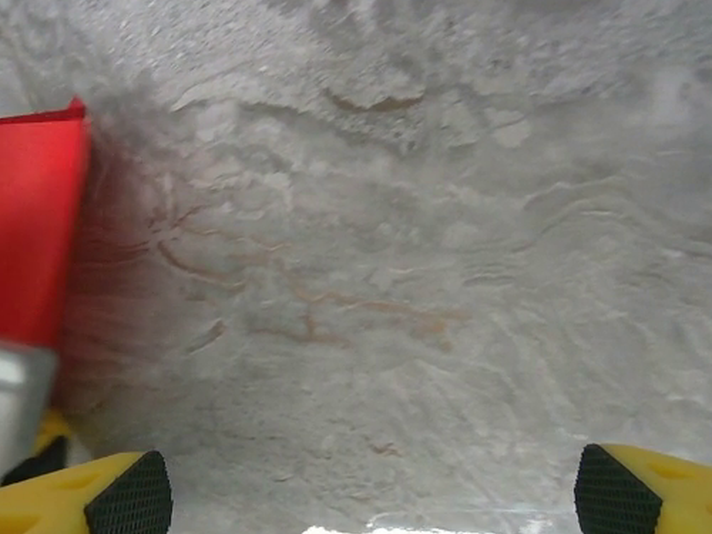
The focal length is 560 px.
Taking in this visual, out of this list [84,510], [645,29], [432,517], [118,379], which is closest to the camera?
[84,510]

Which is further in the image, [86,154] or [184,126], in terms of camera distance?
[86,154]

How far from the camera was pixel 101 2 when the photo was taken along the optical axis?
0.895 ft

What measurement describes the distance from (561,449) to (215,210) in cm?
16.2

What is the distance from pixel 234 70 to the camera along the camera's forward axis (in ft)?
0.766

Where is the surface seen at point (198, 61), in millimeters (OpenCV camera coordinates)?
(-69, -90, 243)

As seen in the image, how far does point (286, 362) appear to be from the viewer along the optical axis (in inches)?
8.67

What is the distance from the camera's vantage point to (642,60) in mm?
161

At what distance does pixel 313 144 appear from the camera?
8.45 inches

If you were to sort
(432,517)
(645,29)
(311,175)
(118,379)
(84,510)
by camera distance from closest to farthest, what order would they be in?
(84,510) → (645,29) → (432,517) → (311,175) → (118,379)

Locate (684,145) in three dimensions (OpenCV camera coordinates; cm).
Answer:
(9.4, -3.5, 15.6)

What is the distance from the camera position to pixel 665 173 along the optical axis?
0.520 ft

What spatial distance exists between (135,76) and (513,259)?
0.195 m

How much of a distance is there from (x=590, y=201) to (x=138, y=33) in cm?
21.6

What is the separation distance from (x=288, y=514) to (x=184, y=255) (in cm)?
11.7

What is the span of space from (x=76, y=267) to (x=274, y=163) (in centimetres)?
12.9

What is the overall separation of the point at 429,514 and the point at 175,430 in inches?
4.73

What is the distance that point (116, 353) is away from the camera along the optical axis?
266 mm

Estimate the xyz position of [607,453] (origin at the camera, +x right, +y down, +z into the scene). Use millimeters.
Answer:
(38, 28, 84)

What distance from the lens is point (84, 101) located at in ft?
0.914

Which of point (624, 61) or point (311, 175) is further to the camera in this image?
point (311, 175)

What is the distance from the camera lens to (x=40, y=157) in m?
0.235
